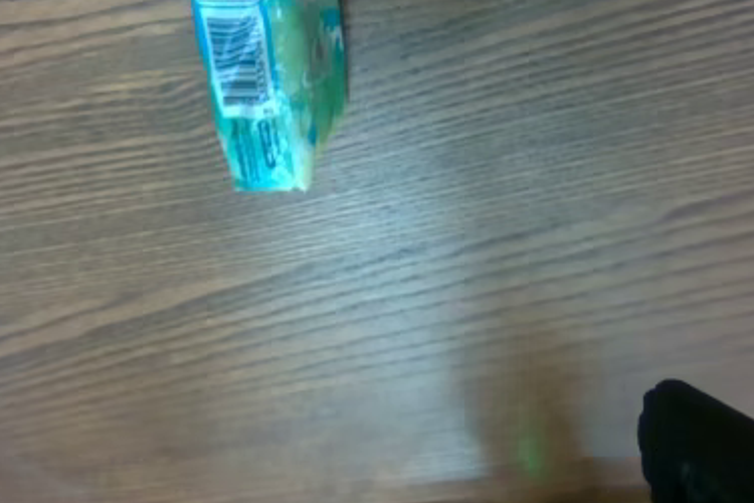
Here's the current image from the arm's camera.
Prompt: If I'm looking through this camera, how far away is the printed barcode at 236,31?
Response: 16.0 cm.

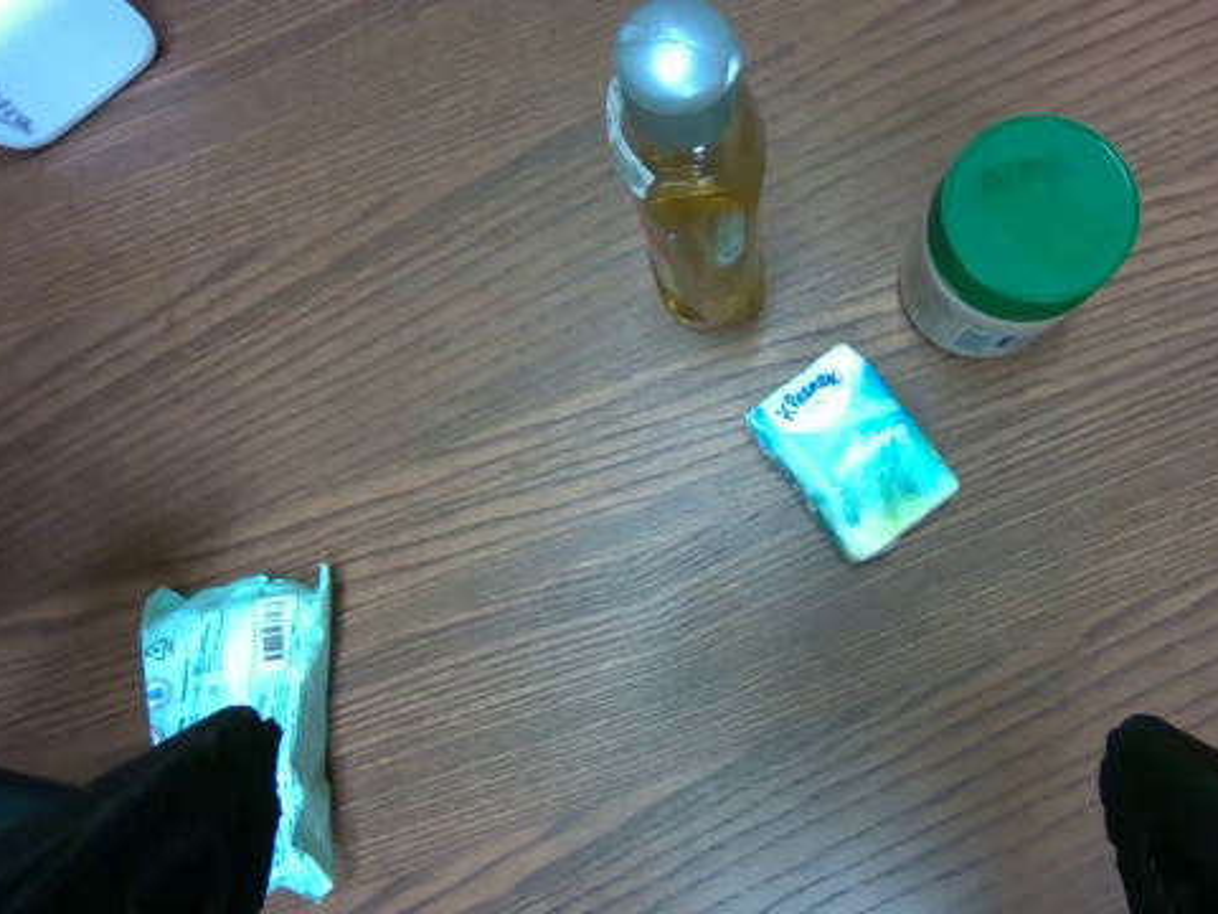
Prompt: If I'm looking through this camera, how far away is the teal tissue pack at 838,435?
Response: 32.1 cm.

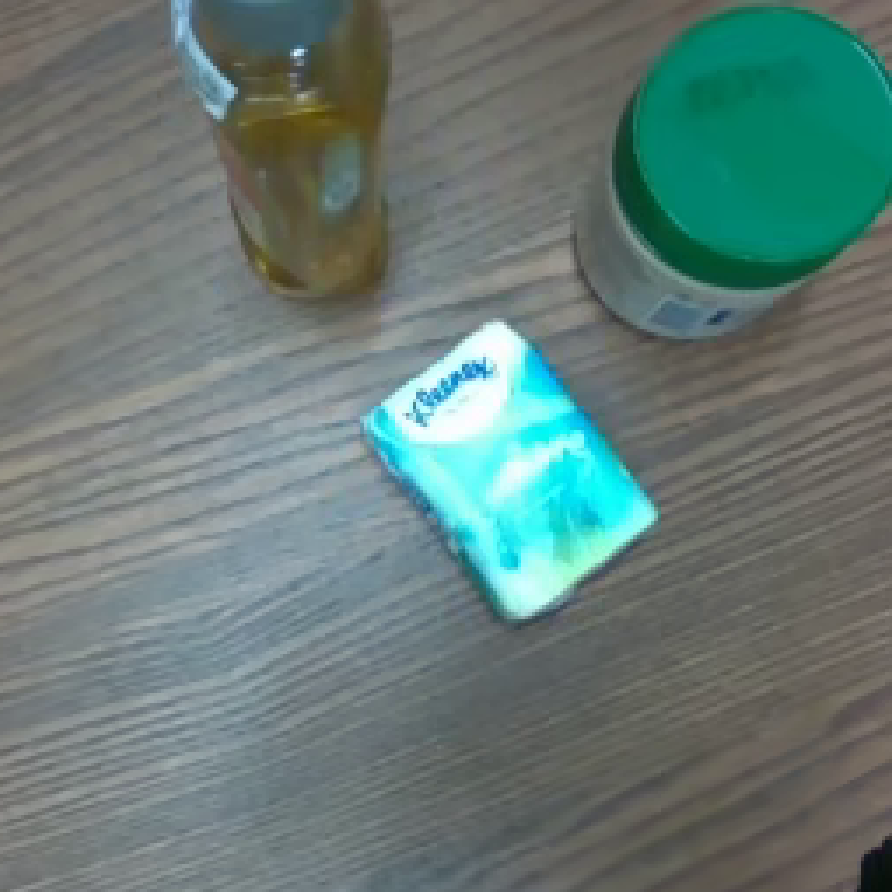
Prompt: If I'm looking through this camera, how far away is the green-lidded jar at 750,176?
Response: 27.0 cm.

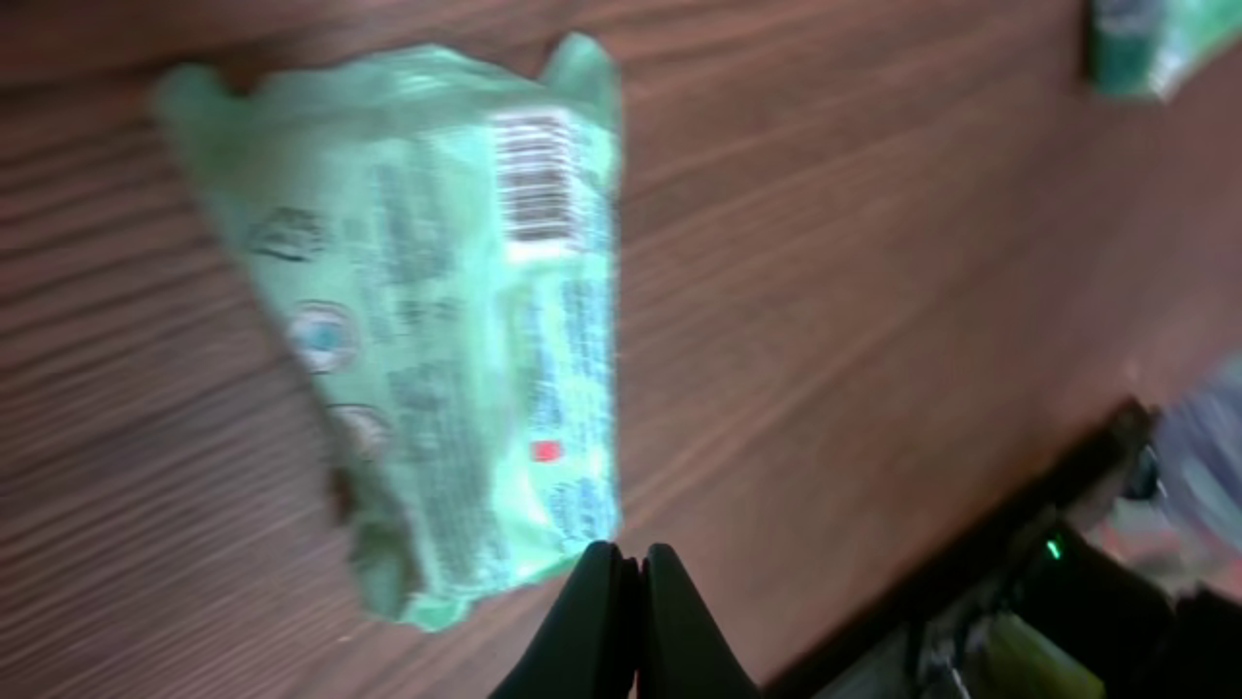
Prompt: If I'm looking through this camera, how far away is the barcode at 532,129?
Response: 11.9 cm.

